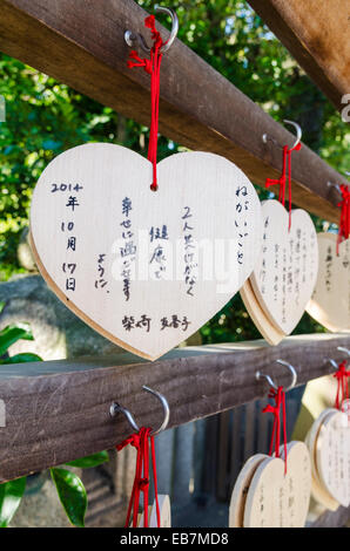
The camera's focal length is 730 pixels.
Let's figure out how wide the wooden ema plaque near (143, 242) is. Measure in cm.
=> roughly 9.0 centimeters
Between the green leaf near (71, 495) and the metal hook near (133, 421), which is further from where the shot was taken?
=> the green leaf
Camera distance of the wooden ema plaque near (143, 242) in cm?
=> roughly 29.4 centimeters
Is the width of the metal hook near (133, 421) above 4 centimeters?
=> no
